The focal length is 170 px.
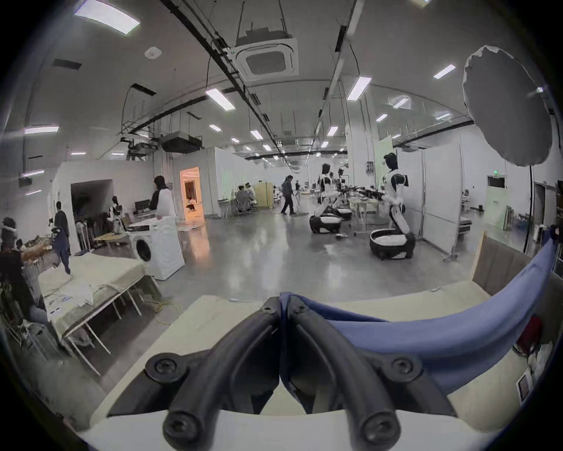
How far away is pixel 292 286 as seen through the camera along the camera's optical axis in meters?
1.83

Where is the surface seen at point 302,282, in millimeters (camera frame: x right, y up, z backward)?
(249, -669, -1908)

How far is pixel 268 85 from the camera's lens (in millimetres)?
4815

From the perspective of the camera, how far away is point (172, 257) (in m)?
2.14

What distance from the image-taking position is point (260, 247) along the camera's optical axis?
125.42 inches

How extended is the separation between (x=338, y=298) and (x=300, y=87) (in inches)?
278.22

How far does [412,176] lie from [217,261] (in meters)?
4.19

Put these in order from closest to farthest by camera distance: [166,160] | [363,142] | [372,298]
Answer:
[372,298]
[363,142]
[166,160]

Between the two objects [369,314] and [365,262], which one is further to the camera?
[365,262]

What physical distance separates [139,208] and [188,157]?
303.5 centimetres

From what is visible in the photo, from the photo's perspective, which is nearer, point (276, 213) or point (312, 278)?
point (312, 278)

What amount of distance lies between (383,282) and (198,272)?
2.50 metres

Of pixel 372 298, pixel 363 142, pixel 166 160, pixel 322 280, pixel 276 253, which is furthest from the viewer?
pixel 166 160

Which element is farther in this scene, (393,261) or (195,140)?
(195,140)

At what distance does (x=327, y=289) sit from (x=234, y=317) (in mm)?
1209

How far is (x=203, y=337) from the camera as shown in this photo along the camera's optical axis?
62.3 cm

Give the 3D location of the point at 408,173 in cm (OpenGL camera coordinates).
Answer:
(277.5, 114.3, -285.3)

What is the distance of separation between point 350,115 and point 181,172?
288.43 inches

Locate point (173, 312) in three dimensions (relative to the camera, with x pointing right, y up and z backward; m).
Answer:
(-1.127, -0.906, -1.348)

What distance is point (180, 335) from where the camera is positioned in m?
0.61

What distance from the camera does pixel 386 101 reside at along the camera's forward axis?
16.474ft

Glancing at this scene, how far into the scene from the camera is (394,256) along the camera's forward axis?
2.06 m

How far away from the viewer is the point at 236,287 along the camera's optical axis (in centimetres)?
187.6
